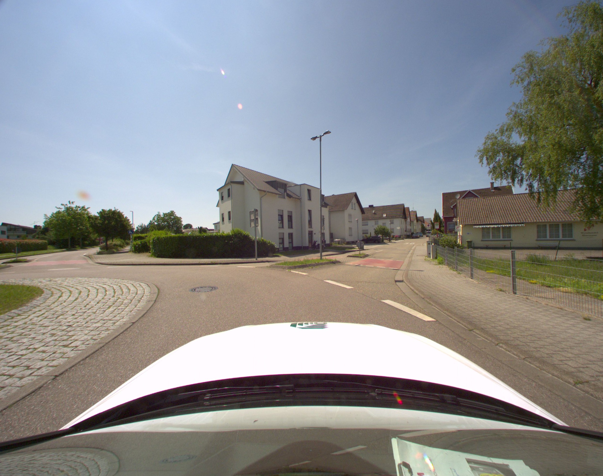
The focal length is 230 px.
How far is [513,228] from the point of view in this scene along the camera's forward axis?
25.1 m

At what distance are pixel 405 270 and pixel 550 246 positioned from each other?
2409cm

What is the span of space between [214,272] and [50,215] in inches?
2312

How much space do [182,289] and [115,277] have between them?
224 inches

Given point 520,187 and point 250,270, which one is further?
point 520,187

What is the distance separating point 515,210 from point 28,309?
123 ft

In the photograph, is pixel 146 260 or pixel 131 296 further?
pixel 146 260

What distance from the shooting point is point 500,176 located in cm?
1535

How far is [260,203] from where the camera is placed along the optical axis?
24.7m

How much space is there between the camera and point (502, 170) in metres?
15.7

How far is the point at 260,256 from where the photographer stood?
20048 mm

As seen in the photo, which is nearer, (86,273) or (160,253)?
(86,273)

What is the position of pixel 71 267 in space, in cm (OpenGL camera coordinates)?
(-1659, -218, -1598)

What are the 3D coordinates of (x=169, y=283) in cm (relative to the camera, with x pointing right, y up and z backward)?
(-464, -156, -765)

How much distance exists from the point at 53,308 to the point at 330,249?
85.6ft

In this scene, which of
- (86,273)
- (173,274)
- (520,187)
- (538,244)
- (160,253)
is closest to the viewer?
(173,274)

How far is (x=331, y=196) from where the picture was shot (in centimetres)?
5146

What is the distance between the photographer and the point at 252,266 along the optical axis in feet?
43.9

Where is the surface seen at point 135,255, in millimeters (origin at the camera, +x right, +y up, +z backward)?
(-18915, -2077, -25114)

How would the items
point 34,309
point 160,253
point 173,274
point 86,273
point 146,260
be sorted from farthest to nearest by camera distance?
point 160,253 → point 146,260 → point 86,273 → point 173,274 → point 34,309

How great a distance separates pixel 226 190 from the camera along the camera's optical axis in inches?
1116

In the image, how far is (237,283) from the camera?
7530 millimetres

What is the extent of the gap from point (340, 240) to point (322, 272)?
3240cm
